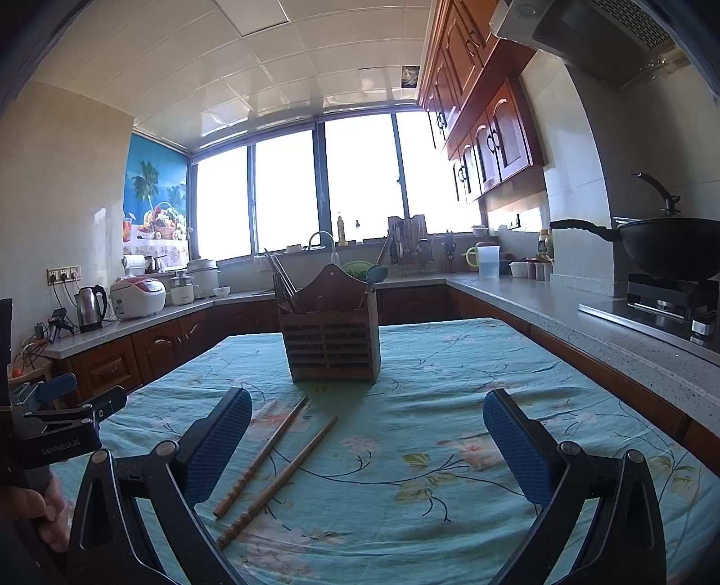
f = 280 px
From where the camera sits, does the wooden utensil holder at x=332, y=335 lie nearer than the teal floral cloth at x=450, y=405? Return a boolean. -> False
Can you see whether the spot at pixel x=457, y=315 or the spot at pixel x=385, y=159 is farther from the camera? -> The spot at pixel x=385, y=159.
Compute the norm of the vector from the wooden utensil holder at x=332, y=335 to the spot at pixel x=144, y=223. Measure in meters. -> 2.07m.
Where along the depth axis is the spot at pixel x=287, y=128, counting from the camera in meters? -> 1.97m.
